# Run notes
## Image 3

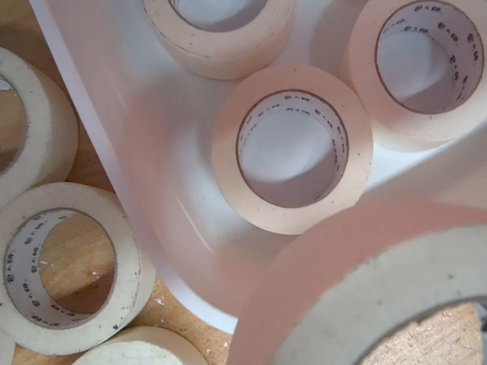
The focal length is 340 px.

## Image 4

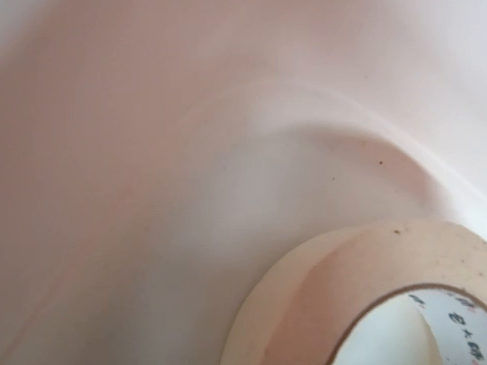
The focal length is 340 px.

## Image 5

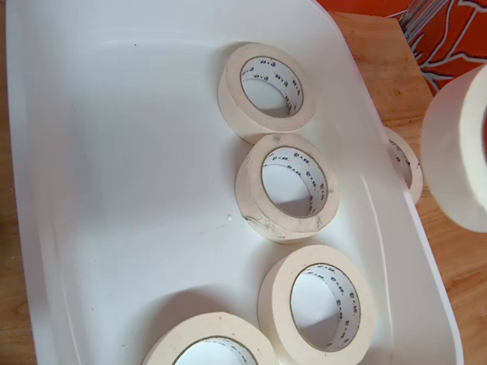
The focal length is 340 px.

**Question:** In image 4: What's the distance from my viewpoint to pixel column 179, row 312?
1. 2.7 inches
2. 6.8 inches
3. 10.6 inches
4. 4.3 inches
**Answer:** 4. 4.3 inches

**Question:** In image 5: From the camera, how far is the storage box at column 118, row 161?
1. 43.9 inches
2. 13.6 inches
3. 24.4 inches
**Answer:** 2. 13.6 inches

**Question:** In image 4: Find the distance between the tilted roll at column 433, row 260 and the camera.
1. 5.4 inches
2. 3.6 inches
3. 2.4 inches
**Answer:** 2. 3.6 inches

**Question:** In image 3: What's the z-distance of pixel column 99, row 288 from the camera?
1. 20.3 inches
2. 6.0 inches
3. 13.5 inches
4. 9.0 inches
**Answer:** 4. 9.0 inches

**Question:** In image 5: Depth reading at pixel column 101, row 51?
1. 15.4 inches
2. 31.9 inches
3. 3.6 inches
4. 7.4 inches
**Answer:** 1. 15.4 inches

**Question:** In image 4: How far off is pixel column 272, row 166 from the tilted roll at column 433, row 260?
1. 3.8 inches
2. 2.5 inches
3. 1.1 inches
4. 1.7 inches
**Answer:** 2. 2.5 inches

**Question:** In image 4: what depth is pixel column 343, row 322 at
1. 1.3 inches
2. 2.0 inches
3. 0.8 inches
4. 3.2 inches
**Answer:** 4. 3.2 inches

